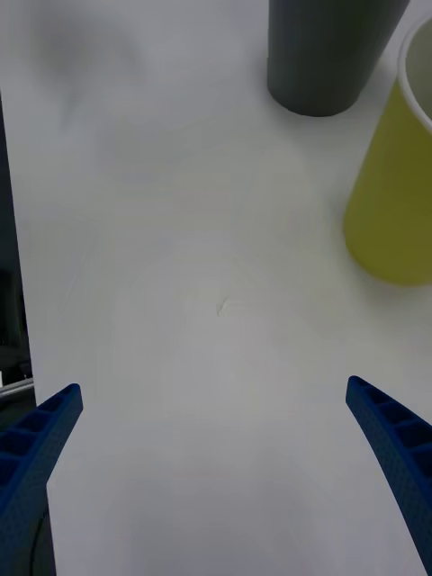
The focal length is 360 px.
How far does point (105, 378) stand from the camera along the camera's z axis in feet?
1.305

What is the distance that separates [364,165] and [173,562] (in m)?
0.451

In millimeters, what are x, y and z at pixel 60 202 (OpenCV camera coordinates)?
(-209, -122, 485)

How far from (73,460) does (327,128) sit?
0.566 meters

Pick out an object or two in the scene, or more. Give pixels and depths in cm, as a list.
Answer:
- gray bin (325,54): 45.2 cm

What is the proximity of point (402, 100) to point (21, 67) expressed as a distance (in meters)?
0.601

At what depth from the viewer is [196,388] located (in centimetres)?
39.8

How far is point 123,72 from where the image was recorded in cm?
58.5

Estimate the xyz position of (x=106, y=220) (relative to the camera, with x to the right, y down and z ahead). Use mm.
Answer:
(-142, -95, 477)

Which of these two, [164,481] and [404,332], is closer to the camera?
[164,481]

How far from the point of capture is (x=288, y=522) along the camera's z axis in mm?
354

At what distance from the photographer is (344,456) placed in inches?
14.91

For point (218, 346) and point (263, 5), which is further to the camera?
point (263, 5)

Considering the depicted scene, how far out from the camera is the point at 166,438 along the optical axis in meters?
0.377

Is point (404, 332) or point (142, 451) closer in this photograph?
point (142, 451)

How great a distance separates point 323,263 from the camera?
0.462 m

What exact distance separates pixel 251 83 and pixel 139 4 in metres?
0.285

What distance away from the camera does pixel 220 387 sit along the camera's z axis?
0.400 meters
